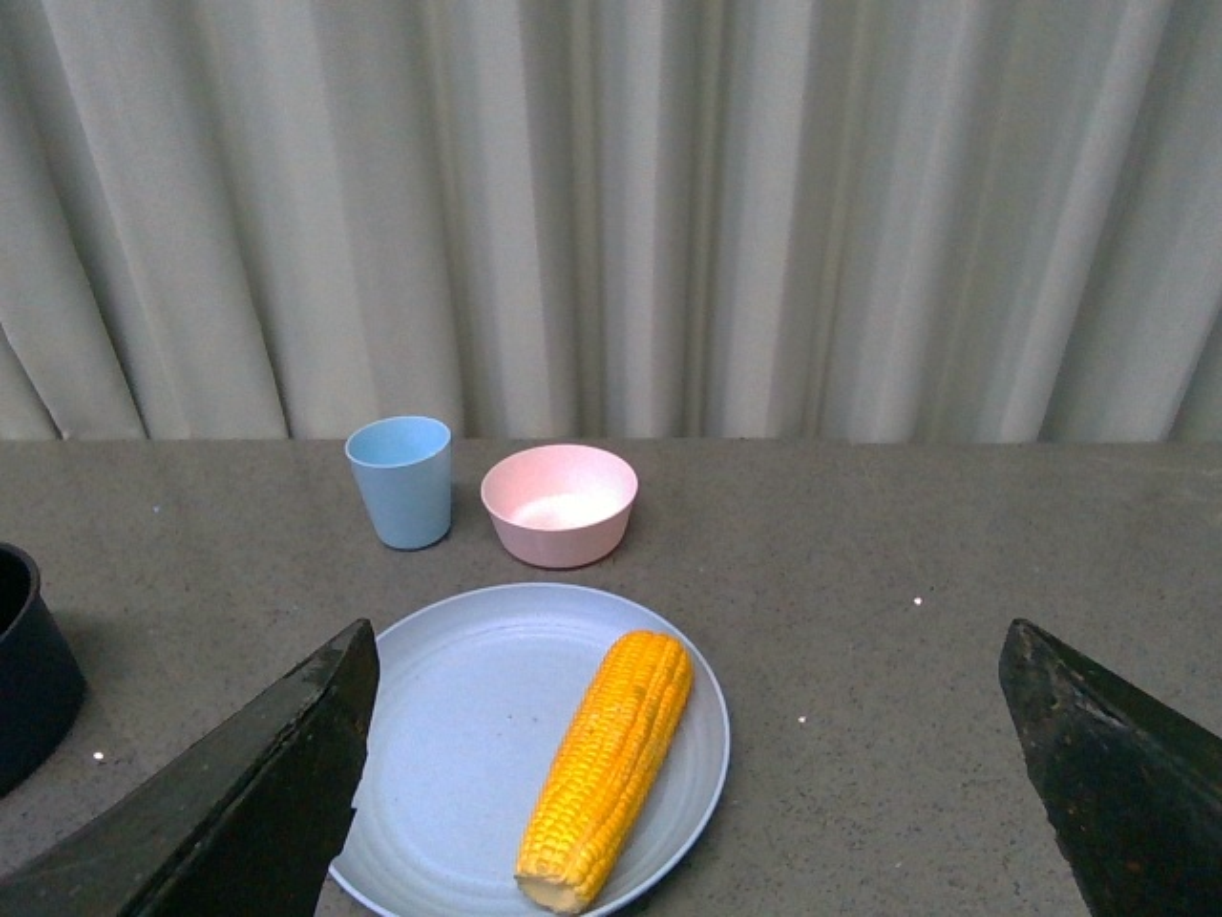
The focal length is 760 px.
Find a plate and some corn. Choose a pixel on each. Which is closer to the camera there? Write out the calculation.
Plate: pixel (489, 667), depth: about 46.7 cm
Corn: pixel (621, 730), depth: about 37.1 cm
Comparison: 37.1 < 46.7
Closer to the camera: corn
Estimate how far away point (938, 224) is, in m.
0.634
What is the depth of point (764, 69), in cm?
58.8
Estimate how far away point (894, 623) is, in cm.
50.6
